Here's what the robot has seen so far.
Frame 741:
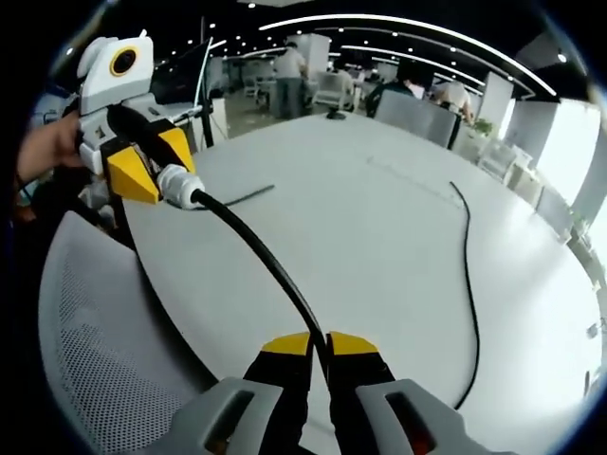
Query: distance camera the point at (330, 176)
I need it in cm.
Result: 44.6 centimeters
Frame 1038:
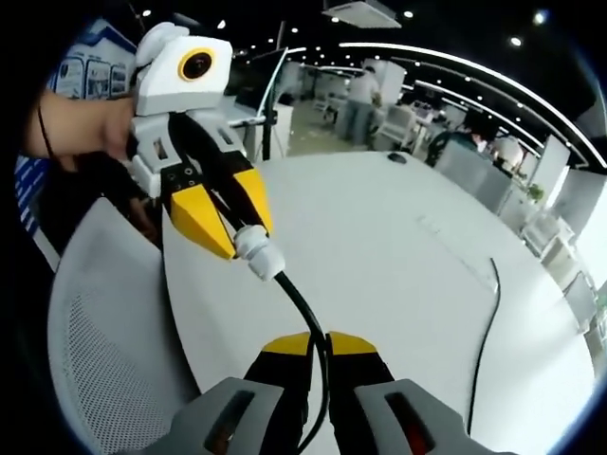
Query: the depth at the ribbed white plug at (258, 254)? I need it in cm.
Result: 10.3 centimeters
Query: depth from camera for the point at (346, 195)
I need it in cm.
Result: 52.3 centimeters
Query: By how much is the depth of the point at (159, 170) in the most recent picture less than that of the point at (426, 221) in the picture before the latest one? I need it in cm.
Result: 27.5 centimeters
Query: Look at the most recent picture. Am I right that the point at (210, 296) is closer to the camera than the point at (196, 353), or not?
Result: nope
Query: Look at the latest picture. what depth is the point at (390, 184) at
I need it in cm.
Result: 63.3 centimeters
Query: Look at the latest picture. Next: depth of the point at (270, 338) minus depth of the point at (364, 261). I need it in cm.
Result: -12.5 centimeters
